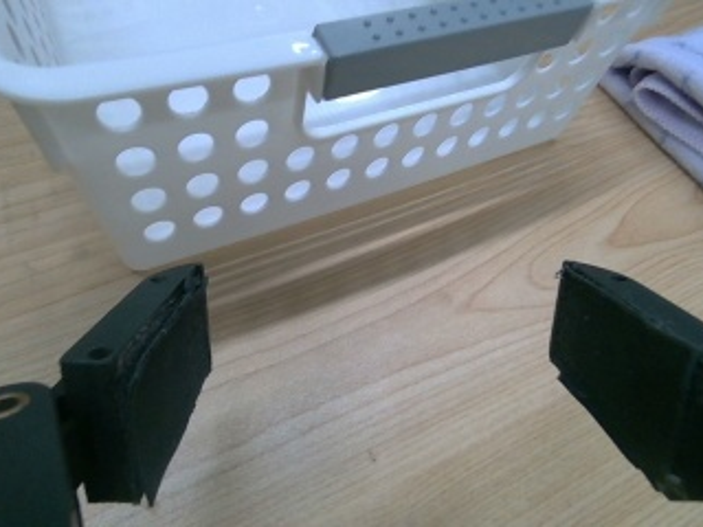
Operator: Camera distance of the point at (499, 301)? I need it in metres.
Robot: Somewhere near 0.171 metres.
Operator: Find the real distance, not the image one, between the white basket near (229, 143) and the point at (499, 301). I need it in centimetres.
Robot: It comes to 10.7 centimetres.
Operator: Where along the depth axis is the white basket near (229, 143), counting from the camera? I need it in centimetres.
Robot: The white basket near (229, 143) sits about 12.4 centimetres away.
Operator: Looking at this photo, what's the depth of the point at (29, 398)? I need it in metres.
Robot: Around 0.061 metres.
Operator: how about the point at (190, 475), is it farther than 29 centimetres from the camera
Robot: No
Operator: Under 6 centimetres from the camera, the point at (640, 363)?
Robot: No
